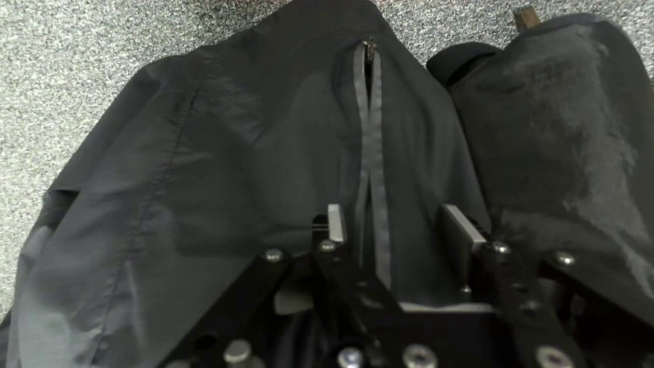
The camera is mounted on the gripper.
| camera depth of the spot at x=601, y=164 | 16 centimeters |
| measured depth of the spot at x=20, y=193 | 107 centimeters |
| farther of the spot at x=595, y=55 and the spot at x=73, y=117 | The spot at x=73, y=117 |
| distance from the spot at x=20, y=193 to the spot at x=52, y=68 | 44 centimeters |
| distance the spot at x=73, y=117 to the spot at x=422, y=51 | 90 centimeters |
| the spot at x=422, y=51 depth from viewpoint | 77 centimeters |
